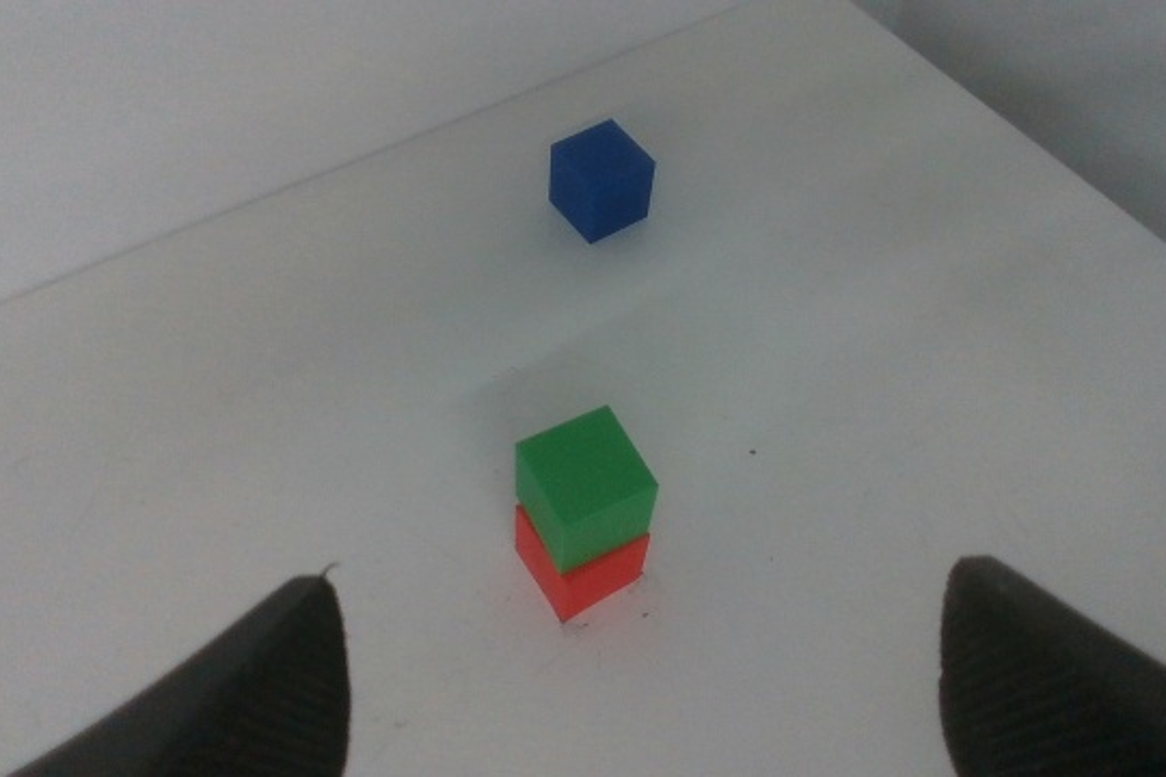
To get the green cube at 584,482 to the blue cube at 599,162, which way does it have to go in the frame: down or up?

up

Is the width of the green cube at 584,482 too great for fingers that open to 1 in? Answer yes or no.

Yes.

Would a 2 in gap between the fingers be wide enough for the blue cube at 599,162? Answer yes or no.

No.

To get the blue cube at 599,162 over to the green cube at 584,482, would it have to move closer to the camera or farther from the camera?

closer

